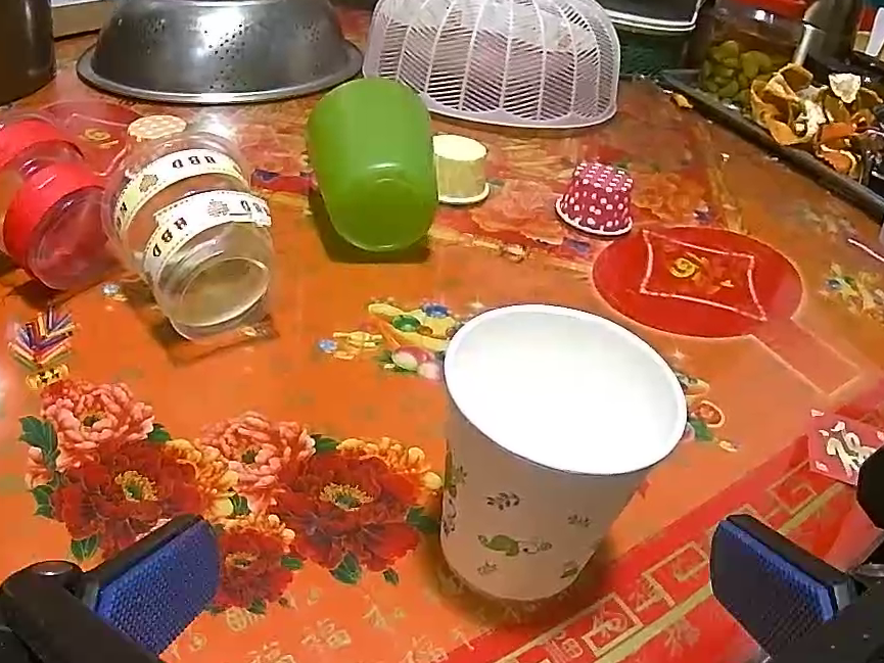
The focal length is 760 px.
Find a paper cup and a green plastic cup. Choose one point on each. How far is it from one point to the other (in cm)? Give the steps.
Paper cup: pixel (562, 409), depth ≈ 21.1 cm
Green plastic cup: pixel (369, 137), depth ≈ 38.0 cm
Gap in the image plane ≈ 14.6 cm
Depth gap = 38.0 - 21.1 = 16.9 cm
Total distance = sqrt(gap in the image plane^2 + depth gap^2) = sqrt(14.6^2 + 16.9^2) = 22.3 cm
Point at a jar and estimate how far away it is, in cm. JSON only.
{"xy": [187, 216], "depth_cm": 29.7}
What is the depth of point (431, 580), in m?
0.254
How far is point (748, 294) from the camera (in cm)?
44.4
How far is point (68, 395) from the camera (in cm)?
28.8
